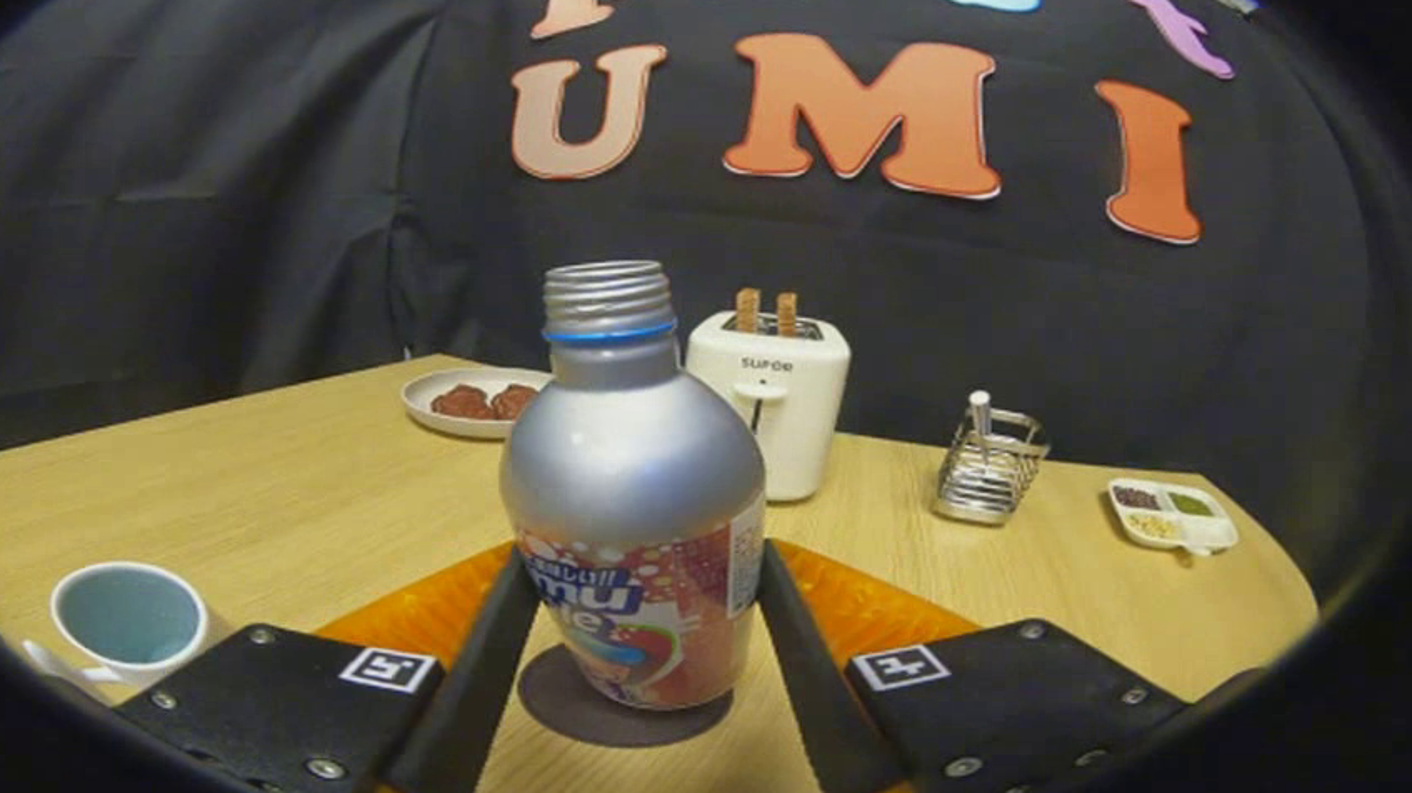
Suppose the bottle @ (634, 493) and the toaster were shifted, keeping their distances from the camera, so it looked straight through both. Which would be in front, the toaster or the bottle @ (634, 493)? the bottle
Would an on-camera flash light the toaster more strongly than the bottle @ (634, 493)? no
